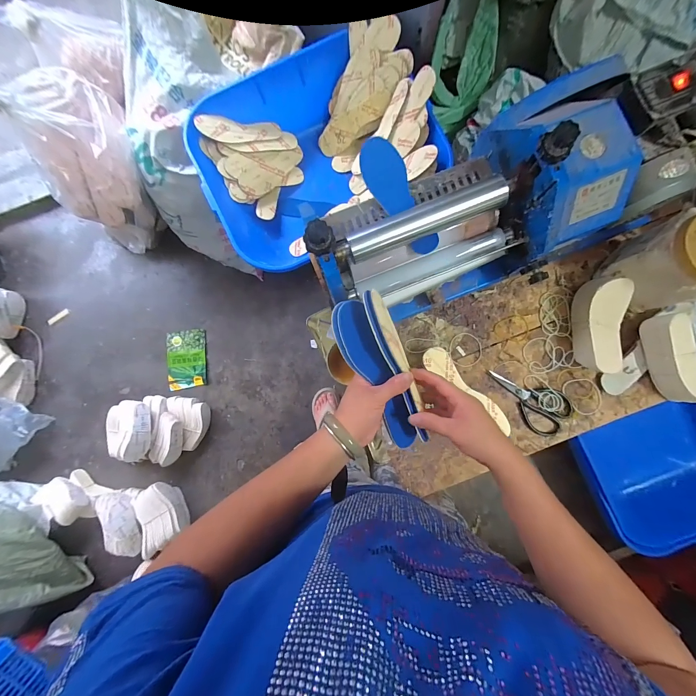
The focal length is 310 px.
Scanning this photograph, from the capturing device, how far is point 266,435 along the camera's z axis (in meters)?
1.378

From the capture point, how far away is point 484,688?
0.151m

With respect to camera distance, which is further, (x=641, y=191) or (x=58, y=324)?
(x=58, y=324)

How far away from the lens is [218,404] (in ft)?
4.484

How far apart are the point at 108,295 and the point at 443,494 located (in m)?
1.654

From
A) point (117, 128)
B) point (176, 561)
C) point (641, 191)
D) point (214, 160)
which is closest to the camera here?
point (176, 561)

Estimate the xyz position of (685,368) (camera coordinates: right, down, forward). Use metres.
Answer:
(0.625, 0.038, 0.573)

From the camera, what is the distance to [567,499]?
124.0 centimetres

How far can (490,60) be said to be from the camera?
3.923 ft

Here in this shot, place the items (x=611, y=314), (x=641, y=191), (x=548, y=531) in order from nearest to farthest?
(x=548, y=531) → (x=641, y=191) → (x=611, y=314)

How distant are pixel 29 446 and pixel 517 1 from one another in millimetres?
2630

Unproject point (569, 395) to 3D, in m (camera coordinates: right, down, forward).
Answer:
(0.458, 0.098, 0.639)

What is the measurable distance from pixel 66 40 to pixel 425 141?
4.296 ft

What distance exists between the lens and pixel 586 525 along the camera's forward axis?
1.202 m

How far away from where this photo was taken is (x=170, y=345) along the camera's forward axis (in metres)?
1.401

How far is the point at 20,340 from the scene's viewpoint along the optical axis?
4.725 ft

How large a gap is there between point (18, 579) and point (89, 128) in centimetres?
162.8

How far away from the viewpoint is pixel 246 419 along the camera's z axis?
1377mm

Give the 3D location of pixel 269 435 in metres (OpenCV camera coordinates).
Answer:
(-0.352, 0.390, 1.380)

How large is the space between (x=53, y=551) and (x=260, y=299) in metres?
1.328

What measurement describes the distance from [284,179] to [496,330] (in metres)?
0.749

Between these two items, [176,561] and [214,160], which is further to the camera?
[214,160]

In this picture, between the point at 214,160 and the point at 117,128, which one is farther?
the point at 117,128
